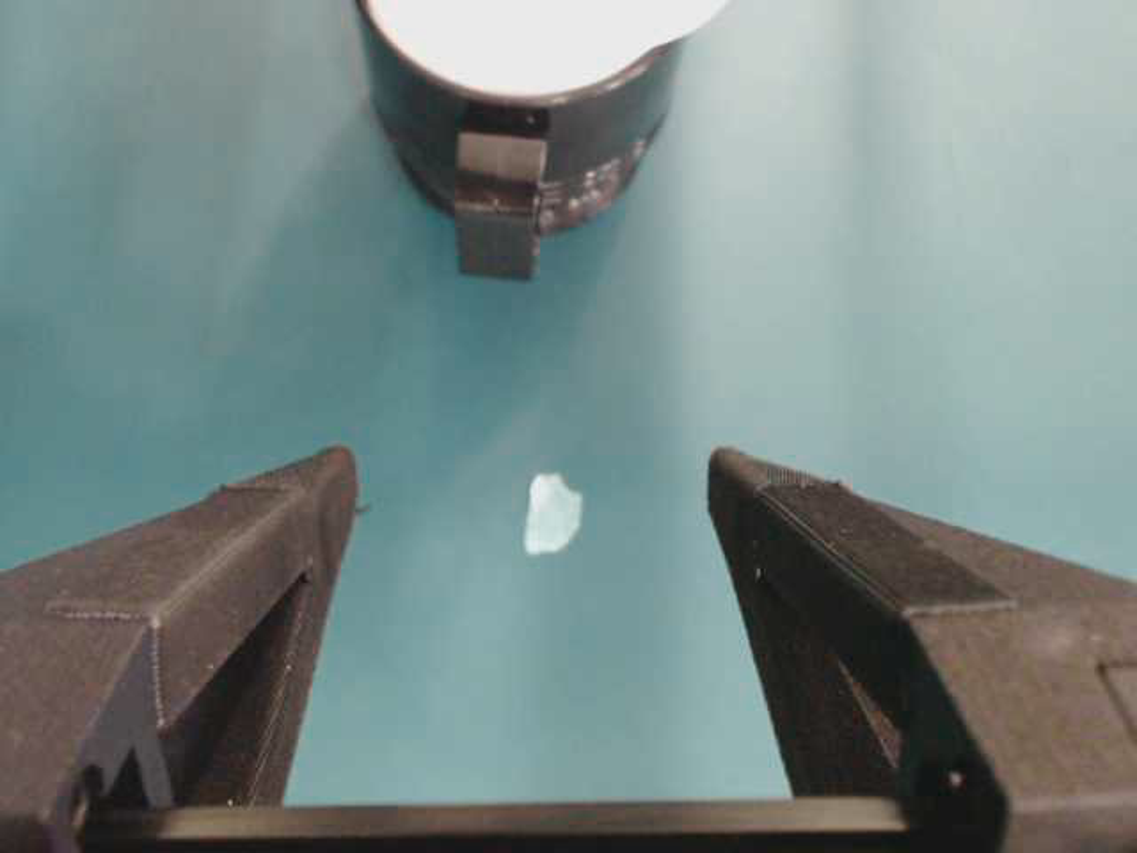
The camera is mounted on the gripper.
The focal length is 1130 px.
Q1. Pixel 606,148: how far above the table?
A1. 5 centimeters.

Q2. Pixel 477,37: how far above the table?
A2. 7 centimeters.

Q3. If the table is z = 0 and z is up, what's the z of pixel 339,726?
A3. 0 centimeters.

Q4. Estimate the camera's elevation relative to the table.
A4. 25 centimeters.

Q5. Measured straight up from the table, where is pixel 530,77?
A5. 7 centimeters.

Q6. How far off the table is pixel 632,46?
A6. 7 centimeters.

